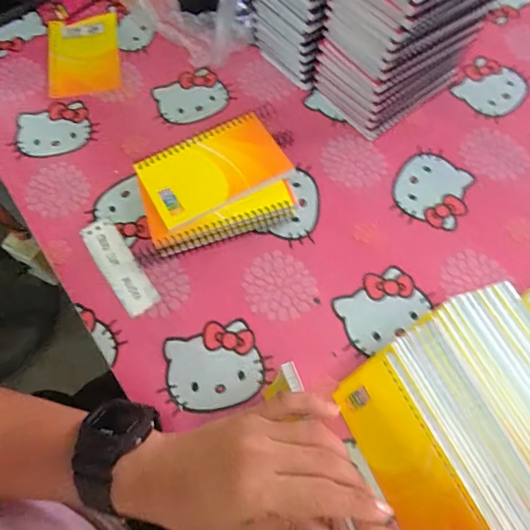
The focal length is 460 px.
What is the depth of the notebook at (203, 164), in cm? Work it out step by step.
Edges: (150, 199), (274, 138)
True span ≈ 13.0 cm
Span in the image = √((274 − 150)² + (199 − 138)²) = 138 px
Distance from the camera = focal length × true span / span in the image = 460 × 13.0 / 138 = 43.3 cm
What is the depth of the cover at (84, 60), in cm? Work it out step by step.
Edges: (85, 18), (85, 94)
True span ≈ 9.0 cm
Span in the image = 94 − 18 = 76 px
Distance from the camera = focal length × true span / span in the image = 460 × 9.0 / 76 = 54.5 cm
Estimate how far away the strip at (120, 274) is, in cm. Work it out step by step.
Edges: (90, 223), (147, 311)
True span ≈ 9.8 cm
Span in the image = √((147 − 90)² + (311 − 223)²) = 105 px
Distance from the camera = focal length × true span / span in the image = 460 × 9.8 / 105 = 42.9 cm
